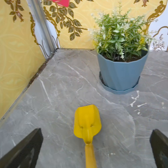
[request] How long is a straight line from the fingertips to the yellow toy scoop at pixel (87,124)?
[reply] 17.3 cm
